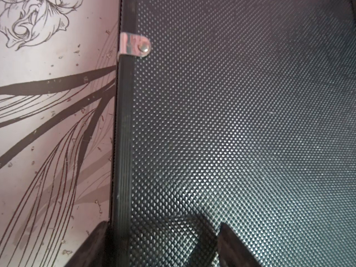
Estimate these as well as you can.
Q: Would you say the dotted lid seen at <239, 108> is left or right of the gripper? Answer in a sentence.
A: To line up with the dotted lid seen at <239, 108>, the gripper must shift right.
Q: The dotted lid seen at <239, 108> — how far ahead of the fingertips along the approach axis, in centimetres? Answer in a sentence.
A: Depth-wise, along the approach, the dotted lid seen at <239, 108> lies in front of the fingers by 4.3 cm.
